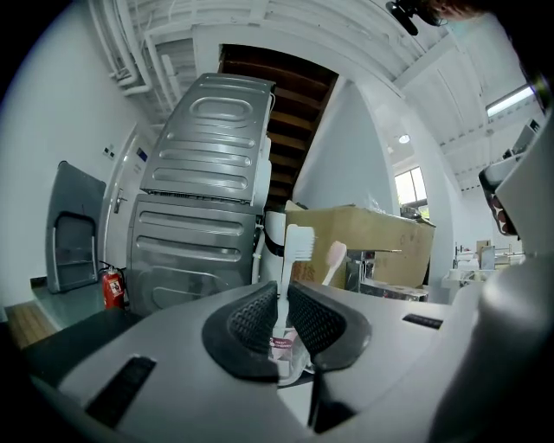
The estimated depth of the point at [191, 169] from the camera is 43.3 cm.
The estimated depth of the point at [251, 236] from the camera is 46.7 cm.
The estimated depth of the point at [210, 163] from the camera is 45.6 cm.
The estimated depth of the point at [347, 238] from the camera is 30.9 cm.
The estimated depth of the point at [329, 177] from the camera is 137.0 cm.
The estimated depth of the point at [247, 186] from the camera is 49.0 cm.
